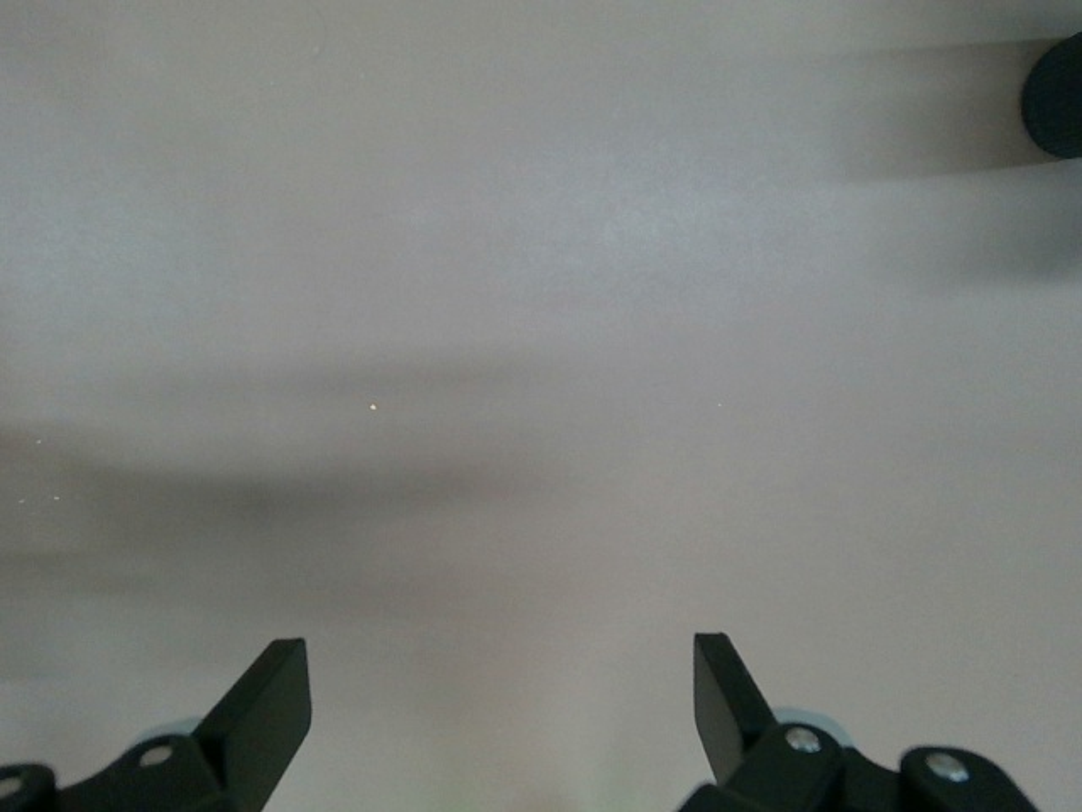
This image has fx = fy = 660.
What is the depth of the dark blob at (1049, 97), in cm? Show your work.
True span ≈ 8.1 cm
Edge pixels: (1049, 48), (1049, 154)
Apparent span = 154 - 48 = 106 px
Distance = focal length · true span / apparent span = 660 · 8.1 / 106 = 50.4 cm
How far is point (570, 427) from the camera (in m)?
0.598
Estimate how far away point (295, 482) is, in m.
0.611
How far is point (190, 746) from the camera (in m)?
0.111
